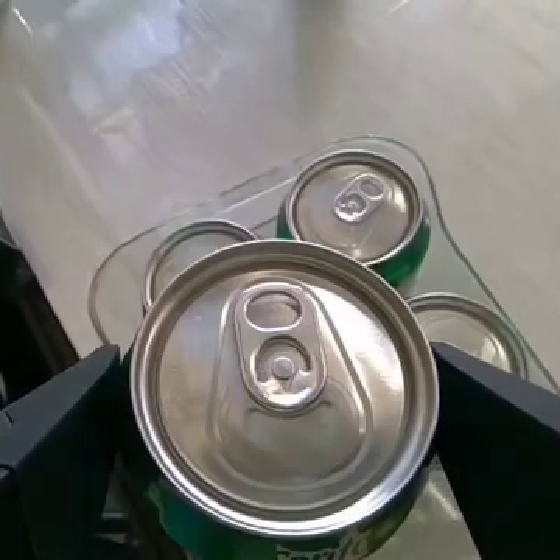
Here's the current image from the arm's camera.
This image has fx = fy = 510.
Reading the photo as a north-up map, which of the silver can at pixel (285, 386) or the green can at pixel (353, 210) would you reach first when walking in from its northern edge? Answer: the green can
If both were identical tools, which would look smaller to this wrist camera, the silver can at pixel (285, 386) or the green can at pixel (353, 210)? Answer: the green can
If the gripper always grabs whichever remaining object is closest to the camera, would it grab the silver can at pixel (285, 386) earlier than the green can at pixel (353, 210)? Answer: yes
